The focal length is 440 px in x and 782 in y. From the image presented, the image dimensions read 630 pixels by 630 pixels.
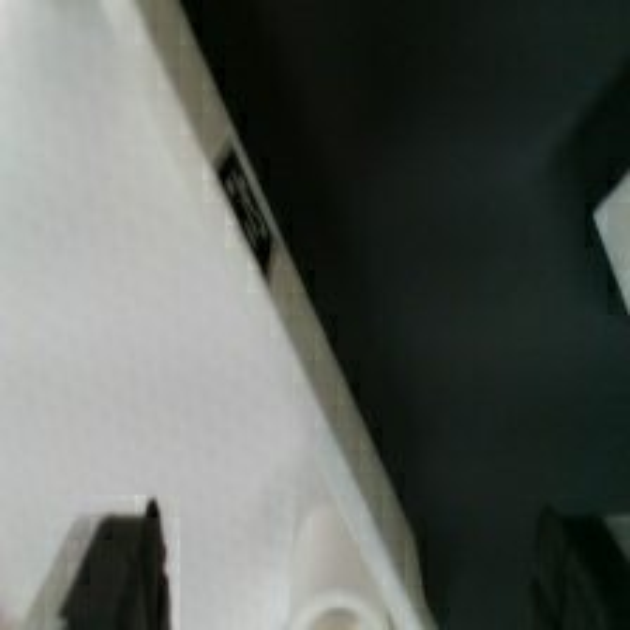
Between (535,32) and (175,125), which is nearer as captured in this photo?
(175,125)

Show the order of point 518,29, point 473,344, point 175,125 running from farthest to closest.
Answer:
1. point 473,344
2. point 518,29
3. point 175,125

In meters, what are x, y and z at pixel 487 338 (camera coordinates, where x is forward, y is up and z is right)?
(0.148, -0.005, 0.056)

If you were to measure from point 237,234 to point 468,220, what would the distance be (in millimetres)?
74

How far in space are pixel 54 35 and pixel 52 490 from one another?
88 millimetres

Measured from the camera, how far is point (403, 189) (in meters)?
0.137

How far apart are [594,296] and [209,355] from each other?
0.126 m

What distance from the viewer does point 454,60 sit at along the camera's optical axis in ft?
0.423

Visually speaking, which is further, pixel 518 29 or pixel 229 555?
pixel 229 555

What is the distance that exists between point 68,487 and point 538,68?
0.171 meters

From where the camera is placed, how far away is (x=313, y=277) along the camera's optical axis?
0.470ft

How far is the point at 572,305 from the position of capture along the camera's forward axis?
146mm

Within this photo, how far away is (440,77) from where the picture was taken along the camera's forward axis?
13.0 centimetres

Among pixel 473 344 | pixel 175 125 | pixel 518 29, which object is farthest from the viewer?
pixel 473 344

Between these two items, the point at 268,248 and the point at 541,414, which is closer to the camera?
the point at 268,248

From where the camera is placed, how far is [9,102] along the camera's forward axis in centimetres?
12.8

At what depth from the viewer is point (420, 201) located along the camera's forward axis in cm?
13.8

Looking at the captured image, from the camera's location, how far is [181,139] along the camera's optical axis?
10.6 cm

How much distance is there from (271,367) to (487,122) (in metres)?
0.079

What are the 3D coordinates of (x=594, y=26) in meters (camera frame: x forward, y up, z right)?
(0.127, 0.046, 0.079)

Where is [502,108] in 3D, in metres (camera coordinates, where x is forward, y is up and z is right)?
(0.132, 0.034, 0.054)

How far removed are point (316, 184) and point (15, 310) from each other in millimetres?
98

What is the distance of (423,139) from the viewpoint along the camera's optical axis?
5.27 inches
